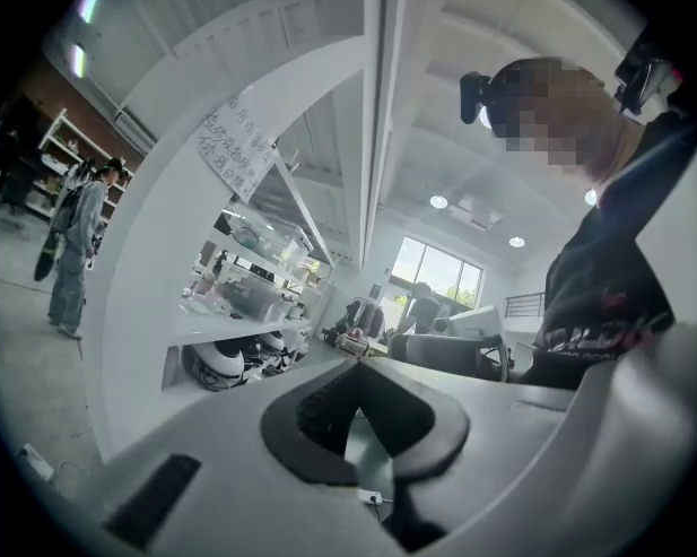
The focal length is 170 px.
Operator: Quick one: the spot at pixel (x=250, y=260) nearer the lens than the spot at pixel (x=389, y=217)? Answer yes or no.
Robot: Yes
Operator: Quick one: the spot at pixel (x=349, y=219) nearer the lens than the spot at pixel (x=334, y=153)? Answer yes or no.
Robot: No
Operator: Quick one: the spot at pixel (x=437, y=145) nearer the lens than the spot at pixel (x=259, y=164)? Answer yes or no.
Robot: No
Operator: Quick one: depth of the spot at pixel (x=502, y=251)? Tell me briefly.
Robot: 4.84m, roughly.
